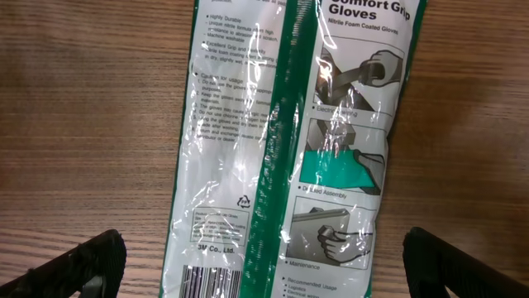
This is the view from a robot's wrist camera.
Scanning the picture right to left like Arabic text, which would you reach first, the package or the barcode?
the package
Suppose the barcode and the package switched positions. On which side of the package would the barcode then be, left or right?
right
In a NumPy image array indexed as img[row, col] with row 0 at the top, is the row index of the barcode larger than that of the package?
yes
